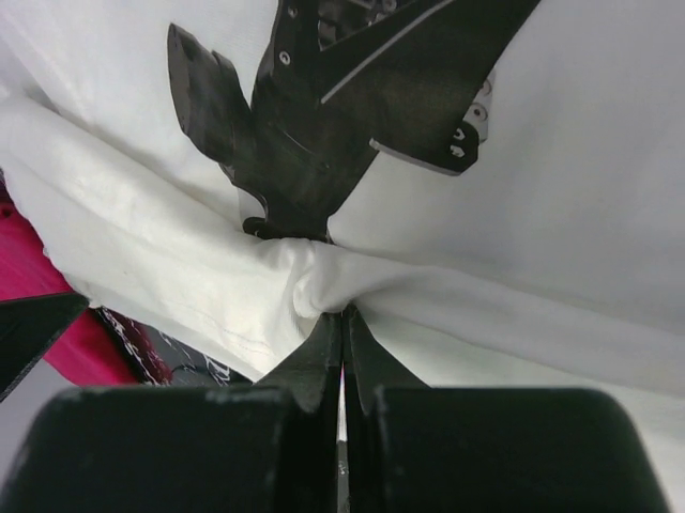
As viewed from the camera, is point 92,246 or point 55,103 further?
point 92,246

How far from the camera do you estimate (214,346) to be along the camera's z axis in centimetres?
22.7

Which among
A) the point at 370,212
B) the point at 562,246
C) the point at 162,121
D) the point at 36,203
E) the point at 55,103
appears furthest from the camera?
the point at 36,203

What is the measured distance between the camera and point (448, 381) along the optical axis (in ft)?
0.45

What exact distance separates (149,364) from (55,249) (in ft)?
0.54

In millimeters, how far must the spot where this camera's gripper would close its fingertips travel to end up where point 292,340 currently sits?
30

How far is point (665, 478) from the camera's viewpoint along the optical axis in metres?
0.11

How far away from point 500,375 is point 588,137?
73mm

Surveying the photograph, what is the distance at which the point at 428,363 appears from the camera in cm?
13.8

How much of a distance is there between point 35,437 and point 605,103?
9.3cm

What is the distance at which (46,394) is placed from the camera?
0.57 metres

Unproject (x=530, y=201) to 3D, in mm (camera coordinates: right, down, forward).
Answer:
(41, -13, 92)

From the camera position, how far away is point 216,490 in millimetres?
29

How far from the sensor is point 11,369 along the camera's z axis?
0.25 m

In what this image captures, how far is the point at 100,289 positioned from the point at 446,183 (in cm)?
24.0

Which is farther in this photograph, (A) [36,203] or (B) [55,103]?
(A) [36,203]

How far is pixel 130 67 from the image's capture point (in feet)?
0.48

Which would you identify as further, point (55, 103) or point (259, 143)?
point (55, 103)

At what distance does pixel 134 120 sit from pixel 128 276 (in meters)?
0.10

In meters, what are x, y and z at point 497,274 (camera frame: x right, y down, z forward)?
(0.039, 0.003, 0.108)

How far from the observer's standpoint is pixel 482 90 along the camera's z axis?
0.08 meters

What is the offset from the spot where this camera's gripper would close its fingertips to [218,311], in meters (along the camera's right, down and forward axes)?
(-0.058, 0.004, 0.047)

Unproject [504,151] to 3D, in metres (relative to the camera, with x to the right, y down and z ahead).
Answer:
(0.033, -0.023, 0.088)

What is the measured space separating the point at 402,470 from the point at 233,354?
198 millimetres

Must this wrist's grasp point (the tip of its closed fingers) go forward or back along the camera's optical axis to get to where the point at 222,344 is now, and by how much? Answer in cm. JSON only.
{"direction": "forward", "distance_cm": 6.6}

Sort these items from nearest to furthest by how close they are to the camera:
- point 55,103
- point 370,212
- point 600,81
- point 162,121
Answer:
1. point 600,81
2. point 370,212
3. point 162,121
4. point 55,103

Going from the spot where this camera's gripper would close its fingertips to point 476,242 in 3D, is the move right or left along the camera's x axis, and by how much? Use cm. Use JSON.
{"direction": "right", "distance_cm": 3.5}
